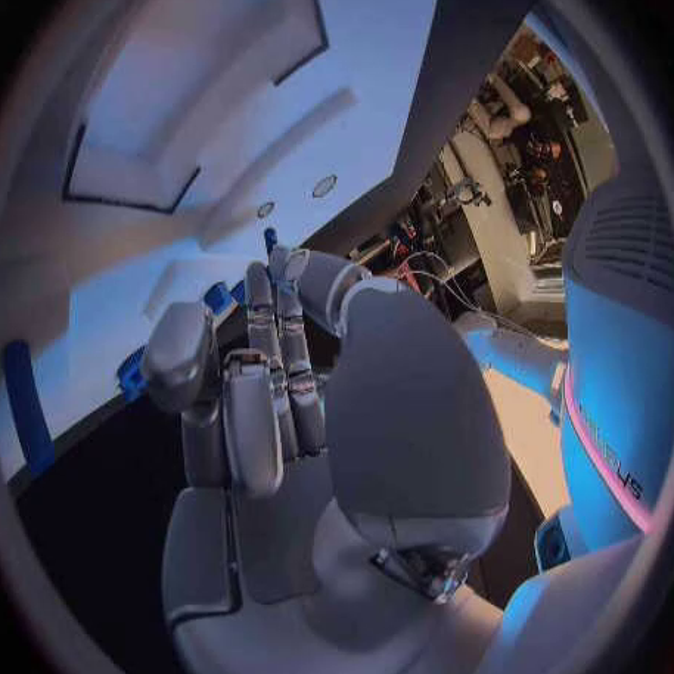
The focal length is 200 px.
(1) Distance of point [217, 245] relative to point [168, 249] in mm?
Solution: about 35 millimetres
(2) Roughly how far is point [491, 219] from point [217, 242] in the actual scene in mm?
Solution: about 3215 millimetres
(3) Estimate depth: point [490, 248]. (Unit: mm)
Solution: about 2258 millimetres
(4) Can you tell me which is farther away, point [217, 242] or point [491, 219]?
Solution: point [491, 219]
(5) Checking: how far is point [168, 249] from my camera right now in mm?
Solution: about 80 millimetres
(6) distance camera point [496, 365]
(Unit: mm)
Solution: about 386 millimetres
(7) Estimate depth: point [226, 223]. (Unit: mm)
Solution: about 99 millimetres
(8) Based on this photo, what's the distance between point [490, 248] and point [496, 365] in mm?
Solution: about 2825 millimetres
